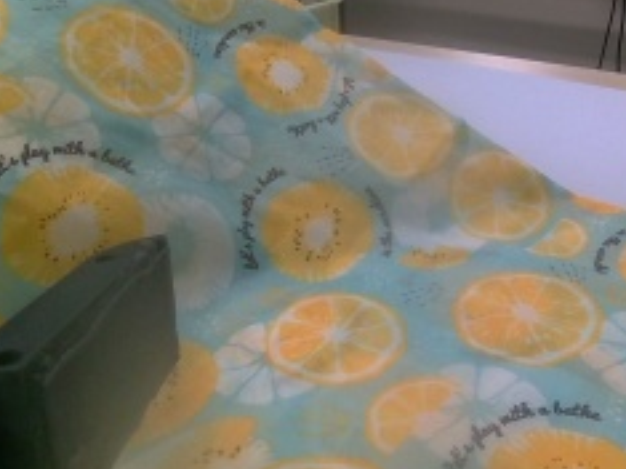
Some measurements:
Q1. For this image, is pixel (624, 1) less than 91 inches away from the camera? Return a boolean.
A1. True

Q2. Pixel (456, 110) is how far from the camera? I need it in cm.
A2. Approx. 38.3 centimeters.

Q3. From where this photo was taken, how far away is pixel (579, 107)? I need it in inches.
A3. Approx. 14.5 inches.

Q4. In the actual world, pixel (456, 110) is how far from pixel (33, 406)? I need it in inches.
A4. Approx. 14.0 inches.

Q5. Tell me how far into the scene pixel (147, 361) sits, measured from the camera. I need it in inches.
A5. Approx. 3.6 inches.

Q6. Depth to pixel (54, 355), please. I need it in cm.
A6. Approx. 7.2 centimeters.

